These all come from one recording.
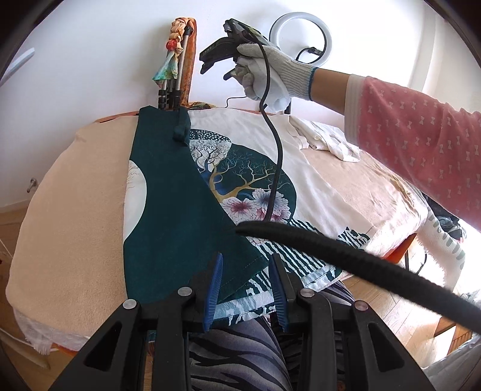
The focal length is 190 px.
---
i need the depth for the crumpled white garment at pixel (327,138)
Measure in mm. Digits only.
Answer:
472
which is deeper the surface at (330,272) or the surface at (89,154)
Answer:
surface at (89,154)
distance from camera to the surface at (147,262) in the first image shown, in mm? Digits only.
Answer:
162
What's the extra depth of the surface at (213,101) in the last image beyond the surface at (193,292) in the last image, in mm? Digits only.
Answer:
513
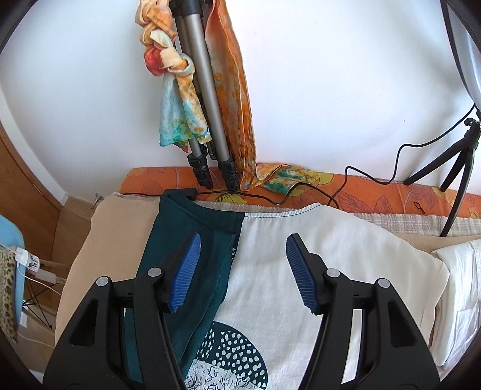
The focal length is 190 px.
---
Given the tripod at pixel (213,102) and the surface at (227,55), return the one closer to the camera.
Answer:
surface at (227,55)
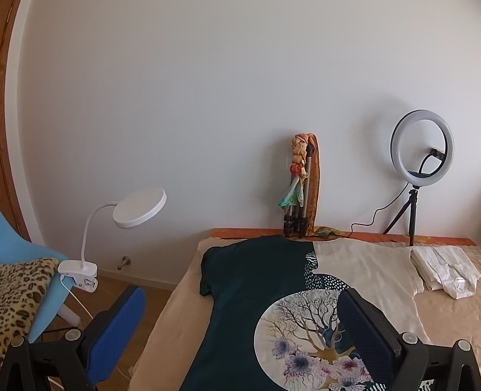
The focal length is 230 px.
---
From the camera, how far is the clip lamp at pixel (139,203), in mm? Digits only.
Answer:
341
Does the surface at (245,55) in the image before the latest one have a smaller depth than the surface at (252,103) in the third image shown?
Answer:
yes
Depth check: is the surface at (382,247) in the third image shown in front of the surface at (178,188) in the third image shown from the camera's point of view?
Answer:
yes
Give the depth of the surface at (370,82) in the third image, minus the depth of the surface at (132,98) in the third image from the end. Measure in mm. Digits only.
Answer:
111
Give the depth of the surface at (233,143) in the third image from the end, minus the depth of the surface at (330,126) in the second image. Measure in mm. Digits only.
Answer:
145
